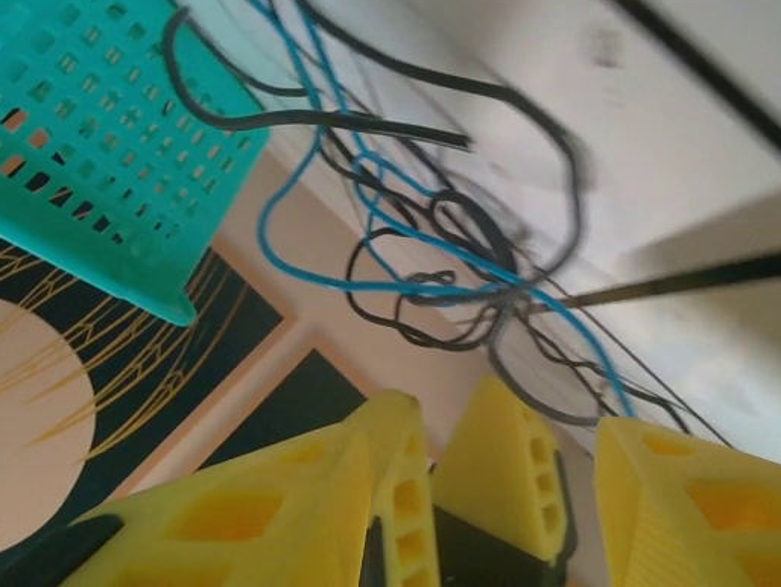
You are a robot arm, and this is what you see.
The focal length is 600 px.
Operator: Based on the wrist camera, what up or down move of the end effector aligns it with the teal basket @ (88, 85)? Tell me briefly.
Robot: Should be 0.8 inches up.
Operator: In the approach direction, what's the distance between the fingertips and the teal basket @ (88, 85)? Tell me briefly.
Robot: Approximately 6.3 inches.
Operator: how far left or right do the fingers have to go to be in line with the teal basket @ (88, 85)
Tell me briefly.
Robot: 5.8 inches left.
